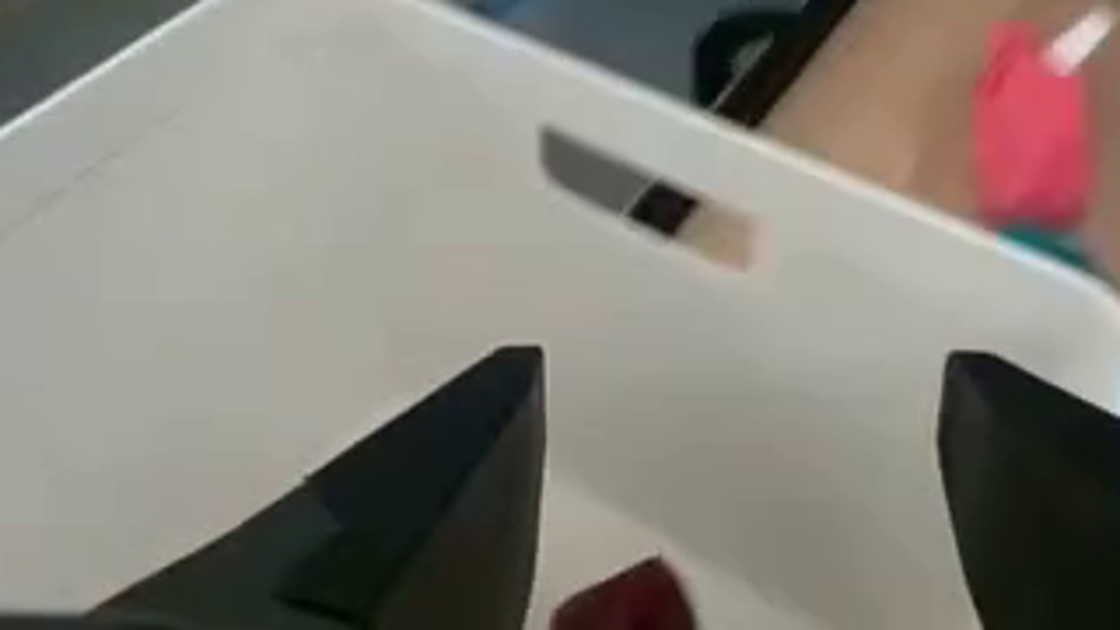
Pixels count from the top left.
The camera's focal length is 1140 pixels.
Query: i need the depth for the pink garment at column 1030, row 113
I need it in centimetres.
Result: It's about 61.5 cm away.
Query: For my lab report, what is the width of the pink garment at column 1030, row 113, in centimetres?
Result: roughly 5.9 cm
